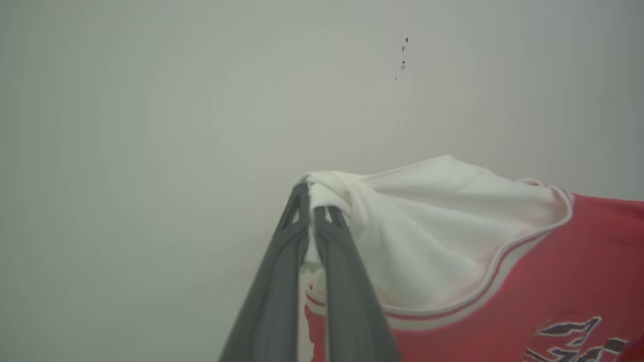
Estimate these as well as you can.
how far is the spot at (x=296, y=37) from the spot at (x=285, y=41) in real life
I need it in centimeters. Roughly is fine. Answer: 2
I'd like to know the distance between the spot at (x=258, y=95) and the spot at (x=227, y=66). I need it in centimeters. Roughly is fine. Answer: 6
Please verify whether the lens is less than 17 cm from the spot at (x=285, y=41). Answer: No
